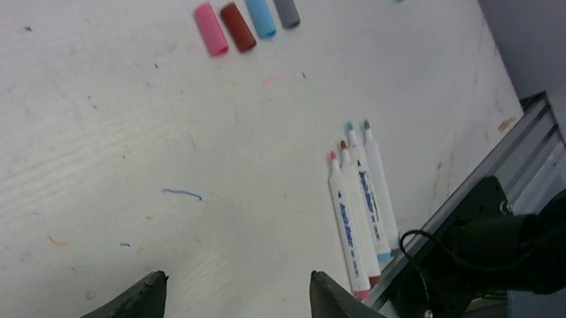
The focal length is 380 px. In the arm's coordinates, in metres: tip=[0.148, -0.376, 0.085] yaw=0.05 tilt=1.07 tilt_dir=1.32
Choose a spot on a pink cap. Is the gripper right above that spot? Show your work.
Pink cap: at (205, 17)
Where the gripper would land: (180, 277)
Gap right in the picture ≈ 0.007 m
Gap up in the picture ≈ 0.164 m
Picture right, in the arm's axes = (cos(yaw), sin(yaw)) = (cos(0.05), sin(0.05)) = (0.999, 0.050)
Picture up, in the arm's axes = (-sin(yaw), cos(yaw)) = (-0.050, 0.999)
Move = gap right * picture right + gap up * picture up = 0.007 * (0.999, 0.050) + 0.164 * (-0.050, 0.999) = (-0.001, 0.164) m
Target = tip + move = (0.148, -0.376) + (-0.001, 0.164) = (0.147, -0.212) m
Length of the move = sqrt((-0.001)^2 + 0.164^2) = 0.164 m
Lined up (within 0.02 m)? 0.164 >= 0.02, so no
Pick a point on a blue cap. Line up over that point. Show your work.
Blue cap: at (254, 0)
Where the gripper would land: (180, 277)
Gap right in the picture ≈ 0.044 m
Gap up in the picture ≈ 0.191 m
Picture right, in the arm's axes = (cos(yaw), sin(yaw)) = (cos(0.05), sin(0.05)) = (0.999, 0.050)
Picture up, in the arm's axes = (-sin(yaw), cos(yaw)) = (-0.050, 0.999)
Move = gap right * picture right + gap up * picture up = 0.044 * (0.999, 0.050) + 0.191 * (-0.050, 0.999) = (0.034, 0.193) m
Target = tip + move = (0.148, -0.376) + (0.034, 0.193) = (0.182, -0.183) m
Length of the move = sqrt(0.034^2 + 0.193^2) = 0.196 m
Already lined up (within 0.02 m)? 0.196 >= 0.02, so no
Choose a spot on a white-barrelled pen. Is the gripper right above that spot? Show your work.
White-barrelled pen: at (360, 285)
Where the gripper would land: (180, 277)
Gap right in the picture ≈ 0.137 m
Gap up in the picture ≈ -0.006 m
Picture right, in the arm's axes = (cos(yaw), sin(yaw)) = (cos(0.05), sin(0.05)) = (0.999, 0.050)
Picture up, in the arm's axes = (-sin(yaw), cos(yaw)) = (-0.050, 0.999)
Move = gap right * picture right + gap up * picture up = 0.137 * (0.999, 0.050) + (-0.006) * (-0.050, 0.999) = (0.137, 0.001) m
Target = tip + move = (0.148, -0.376) + (0.137, 0.001) = (0.285, -0.375) m
Length of the move = sqrt(0.137^2 + 0.001^2) = 0.137 m
Lined up (within 0.02 m)? 0.137 >= 0.02, so no
